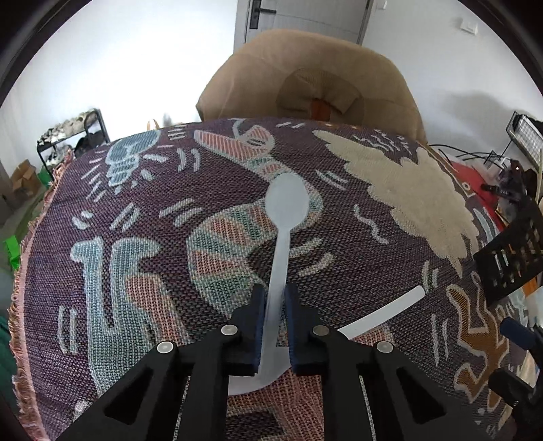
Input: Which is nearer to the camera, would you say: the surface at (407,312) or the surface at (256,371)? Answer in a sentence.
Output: Pretty sure it's the surface at (256,371).
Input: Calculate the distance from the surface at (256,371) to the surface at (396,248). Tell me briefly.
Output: roughly 16.1 cm
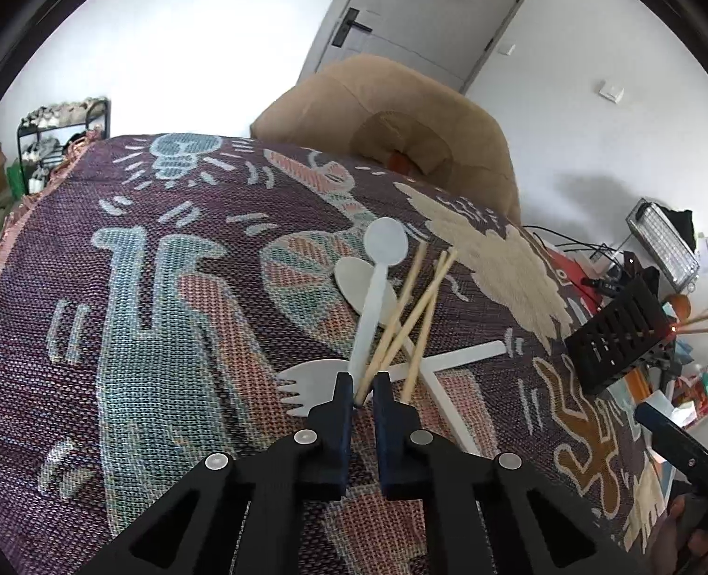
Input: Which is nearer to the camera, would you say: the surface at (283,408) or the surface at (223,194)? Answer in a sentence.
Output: Pretty sure it's the surface at (283,408).
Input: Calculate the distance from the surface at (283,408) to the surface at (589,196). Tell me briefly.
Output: roughly 111.9 cm
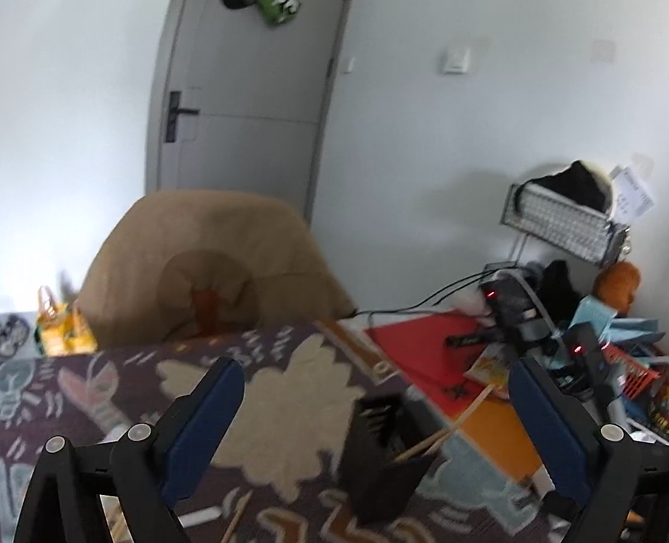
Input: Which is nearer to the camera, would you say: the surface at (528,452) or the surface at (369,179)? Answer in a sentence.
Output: Pretty sure it's the surface at (528,452).
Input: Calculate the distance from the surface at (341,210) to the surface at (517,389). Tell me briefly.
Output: roughly 152.8 cm
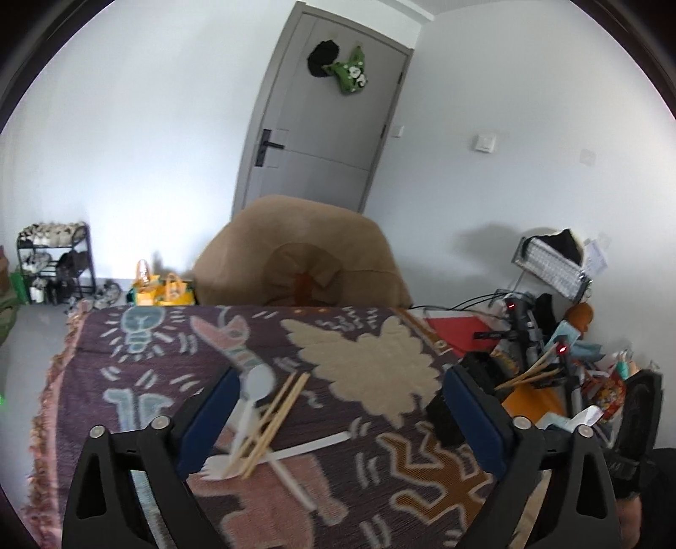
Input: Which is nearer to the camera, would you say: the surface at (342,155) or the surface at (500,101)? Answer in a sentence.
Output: Pretty sure it's the surface at (500,101).
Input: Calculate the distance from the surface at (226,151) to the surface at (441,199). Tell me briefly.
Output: roughly 121.2 cm
